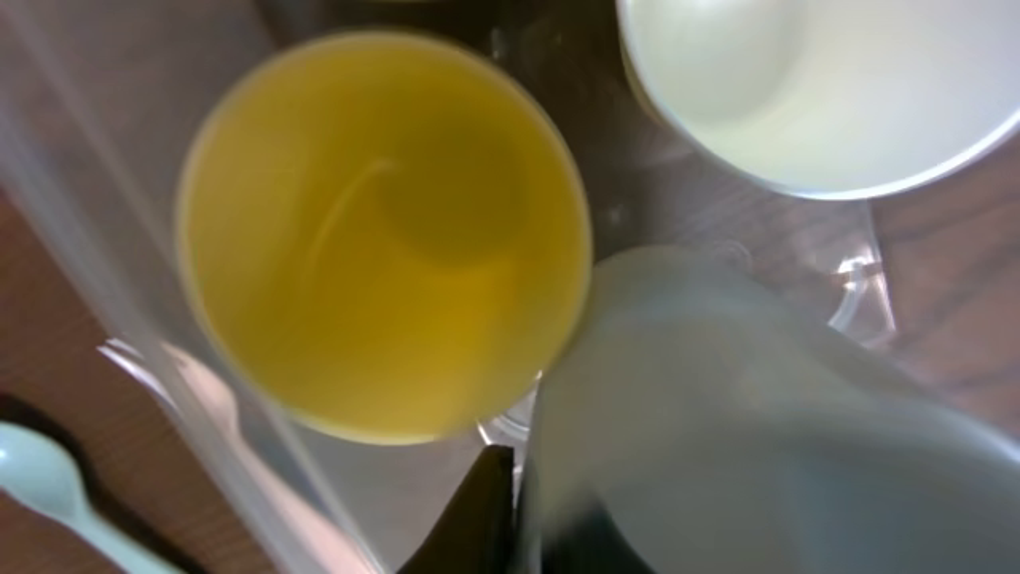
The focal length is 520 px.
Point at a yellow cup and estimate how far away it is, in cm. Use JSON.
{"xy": [370, 342], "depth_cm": 11.3}
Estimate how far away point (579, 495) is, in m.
0.072
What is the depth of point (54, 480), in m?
0.210
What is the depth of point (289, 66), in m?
0.086
